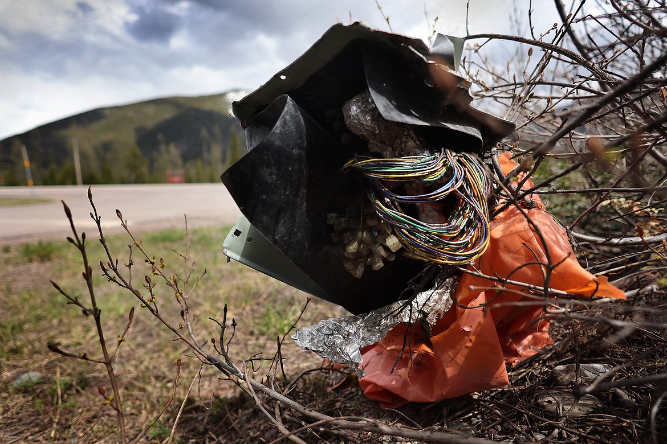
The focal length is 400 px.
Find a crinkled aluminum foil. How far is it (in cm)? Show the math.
Position in the image: (371, 325)
Edge pixels: (305, 349), (453, 292)
Span in pixels = sqrt((453 - 305)^2 + (349 - 292)^2) = 159 px
True span: about 18.4 cm
Distance = focal length * true span / span in pixels = 400 * 18.4 / 159 = 46.3 cm
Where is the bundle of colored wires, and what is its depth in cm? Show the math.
Position in the image: (446, 184)
Edge pixels: (356, 156), (487, 239)
Span in pixels = sqrt((487 - 356)^2 + (239 - 156)^2) = 155 px
True span: about 16.9 cm
Distance = focal length * true span / span in pixels = 400 * 16.9 / 155 = 43.6 cm
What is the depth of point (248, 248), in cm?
52.2
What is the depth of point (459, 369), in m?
0.457
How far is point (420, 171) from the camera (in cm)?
42.6
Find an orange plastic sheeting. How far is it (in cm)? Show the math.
Position in the image: (485, 316)
Edge pixels: (383, 406), (568, 242)
Span in pixels = sqrt((568 - 383)^2 + (406 - 242)^2) = 247 px
True span: about 28.3 cm
Distance = focal length * true span / span in pixels = 400 * 28.3 / 247 = 45.8 cm
